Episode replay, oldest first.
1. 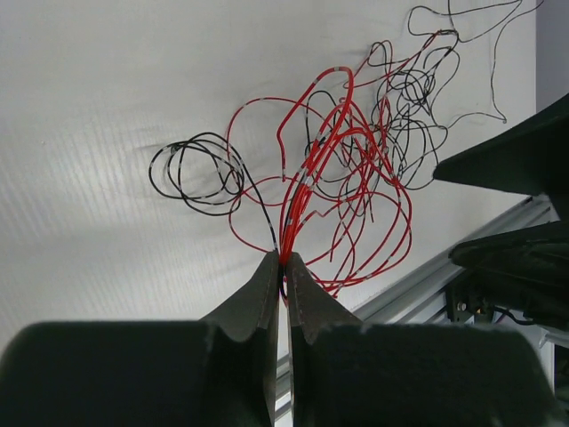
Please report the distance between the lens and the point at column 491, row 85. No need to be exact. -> 50 cm
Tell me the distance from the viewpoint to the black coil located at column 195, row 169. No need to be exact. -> 25 cm
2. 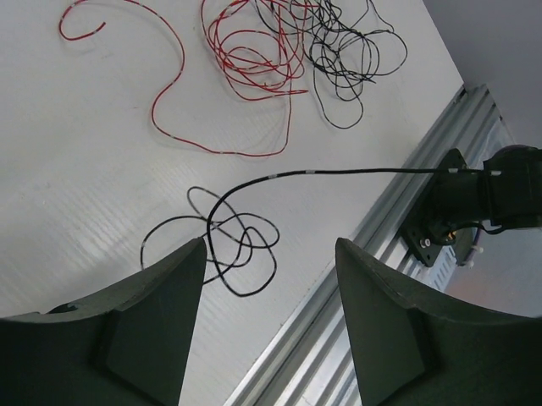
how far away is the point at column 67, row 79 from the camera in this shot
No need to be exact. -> 24 cm
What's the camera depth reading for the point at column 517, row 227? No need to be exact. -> 37 cm
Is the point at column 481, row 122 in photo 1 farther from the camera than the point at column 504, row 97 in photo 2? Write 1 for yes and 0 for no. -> 0
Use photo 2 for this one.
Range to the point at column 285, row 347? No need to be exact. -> 30 cm
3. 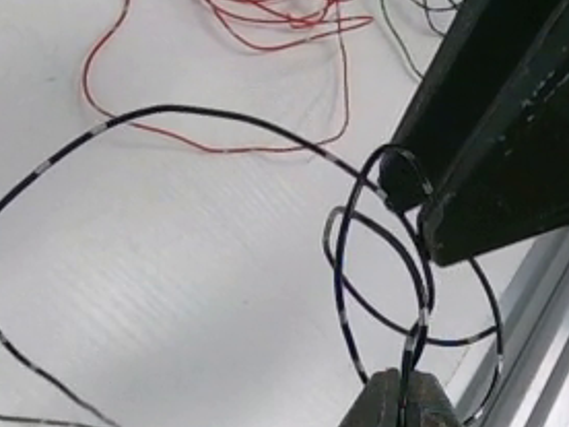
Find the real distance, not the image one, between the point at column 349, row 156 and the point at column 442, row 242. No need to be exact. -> 27 cm
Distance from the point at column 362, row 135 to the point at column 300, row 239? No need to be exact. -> 8 cm
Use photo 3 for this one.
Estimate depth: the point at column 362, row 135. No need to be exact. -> 43 cm
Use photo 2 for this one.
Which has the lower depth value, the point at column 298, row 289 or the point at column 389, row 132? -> the point at column 298, row 289
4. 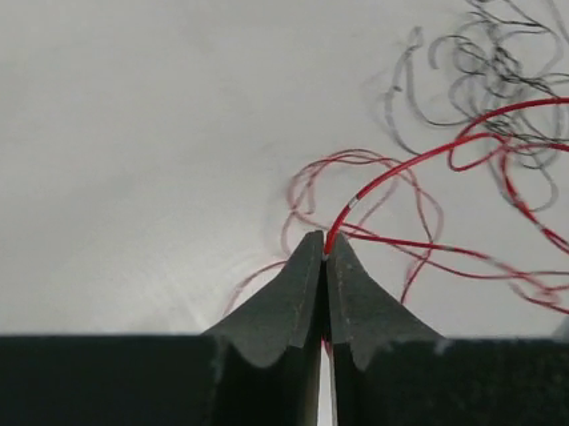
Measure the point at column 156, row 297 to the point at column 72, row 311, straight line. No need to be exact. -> 5 cm
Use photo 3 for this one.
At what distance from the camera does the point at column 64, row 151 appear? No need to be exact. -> 35 cm
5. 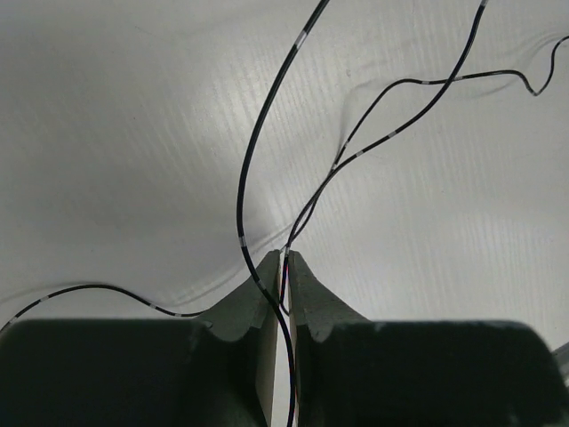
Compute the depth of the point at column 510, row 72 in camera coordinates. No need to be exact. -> 18 cm
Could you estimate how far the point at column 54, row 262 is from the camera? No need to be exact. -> 14 cm
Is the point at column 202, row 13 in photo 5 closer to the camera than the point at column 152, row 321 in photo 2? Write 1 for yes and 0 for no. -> 0
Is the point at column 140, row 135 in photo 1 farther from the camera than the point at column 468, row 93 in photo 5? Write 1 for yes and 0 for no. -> 1
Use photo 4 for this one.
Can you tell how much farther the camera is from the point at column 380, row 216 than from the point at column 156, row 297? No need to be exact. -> 6 cm
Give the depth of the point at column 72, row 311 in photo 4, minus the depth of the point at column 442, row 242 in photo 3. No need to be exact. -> 15 cm
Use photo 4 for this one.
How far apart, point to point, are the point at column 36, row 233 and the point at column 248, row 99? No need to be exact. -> 16 cm
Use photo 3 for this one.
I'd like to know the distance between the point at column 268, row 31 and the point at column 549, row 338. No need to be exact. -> 22 cm
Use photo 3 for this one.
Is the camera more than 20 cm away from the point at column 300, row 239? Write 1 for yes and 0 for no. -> 1
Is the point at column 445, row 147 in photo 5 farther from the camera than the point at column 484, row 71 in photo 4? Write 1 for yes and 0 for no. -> 0
